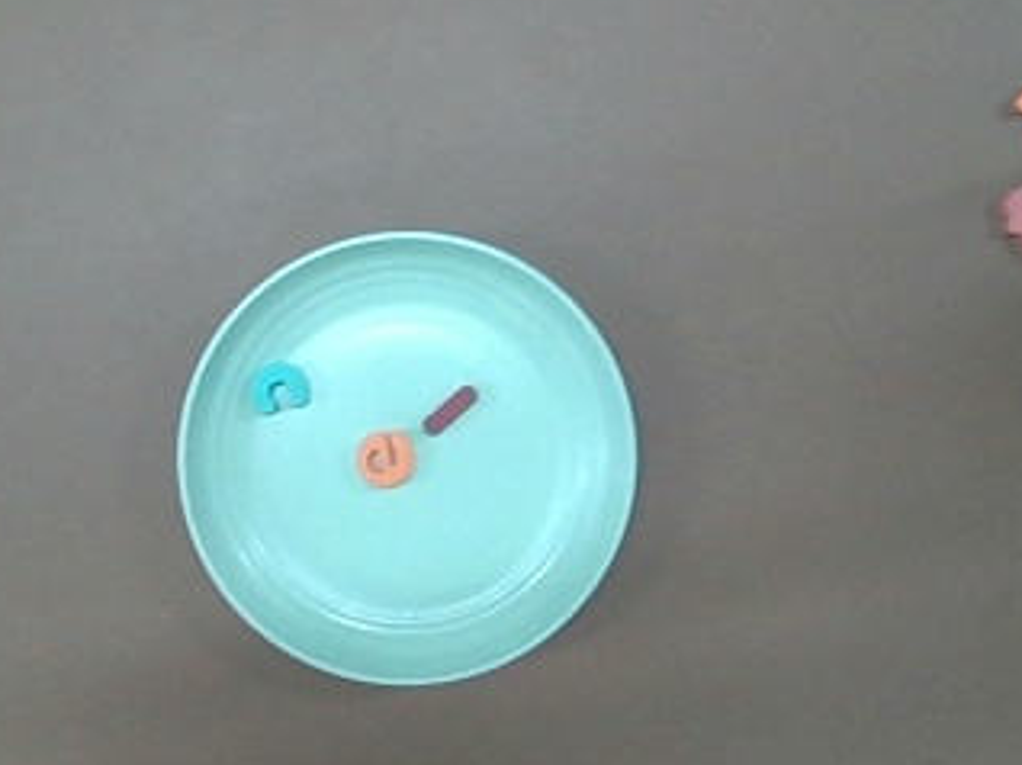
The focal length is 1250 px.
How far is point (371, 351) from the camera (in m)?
0.554
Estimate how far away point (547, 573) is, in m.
0.554
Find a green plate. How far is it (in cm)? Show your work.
Pixel: (425, 580)
Edge pixels: (178, 458), (634, 458)
Size in pixels = 634 - 178 = 456 px
Actual size ≈ 19.7 cm
Distance from the camera = focal length × actual size / size in pixels = 1250 × 19.7 / 456 = 54.0 cm
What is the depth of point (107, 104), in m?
0.548
